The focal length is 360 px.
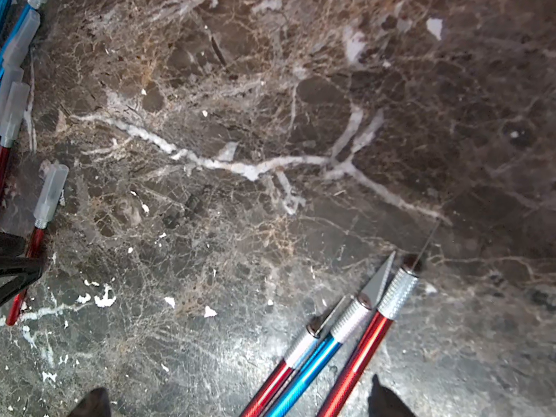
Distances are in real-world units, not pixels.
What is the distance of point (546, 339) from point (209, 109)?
169 millimetres

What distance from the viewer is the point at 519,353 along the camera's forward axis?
0.15 meters

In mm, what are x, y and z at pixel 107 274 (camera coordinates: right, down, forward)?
(-115, 41, 229)

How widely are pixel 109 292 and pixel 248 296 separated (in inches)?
4.17

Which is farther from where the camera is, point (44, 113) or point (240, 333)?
point (44, 113)

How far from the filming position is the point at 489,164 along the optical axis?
0.472ft

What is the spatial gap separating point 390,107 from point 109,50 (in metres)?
0.17

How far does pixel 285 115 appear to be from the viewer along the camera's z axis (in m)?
0.17

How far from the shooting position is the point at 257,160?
0.18 metres

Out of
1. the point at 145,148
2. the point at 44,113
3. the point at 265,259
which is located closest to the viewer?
the point at 265,259

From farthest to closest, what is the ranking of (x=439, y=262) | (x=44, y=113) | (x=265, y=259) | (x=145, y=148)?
(x=44, y=113)
(x=145, y=148)
(x=265, y=259)
(x=439, y=262)

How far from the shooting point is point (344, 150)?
163 mm

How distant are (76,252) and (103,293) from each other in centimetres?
3.5

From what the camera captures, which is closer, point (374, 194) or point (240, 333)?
point (374, 194)

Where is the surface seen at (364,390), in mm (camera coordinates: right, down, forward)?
(38, 77, 170)

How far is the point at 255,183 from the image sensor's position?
0.18 m

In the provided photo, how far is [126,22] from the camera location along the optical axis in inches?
8.08

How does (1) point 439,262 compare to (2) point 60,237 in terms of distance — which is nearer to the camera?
(1) point 439,262

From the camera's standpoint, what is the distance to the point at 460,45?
144 millimetres

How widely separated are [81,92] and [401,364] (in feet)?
0.78

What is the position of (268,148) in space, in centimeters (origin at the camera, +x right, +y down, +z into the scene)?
(-0.6, -2.8, 17.7)

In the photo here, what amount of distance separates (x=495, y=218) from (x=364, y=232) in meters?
0.05

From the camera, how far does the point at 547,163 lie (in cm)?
13.8
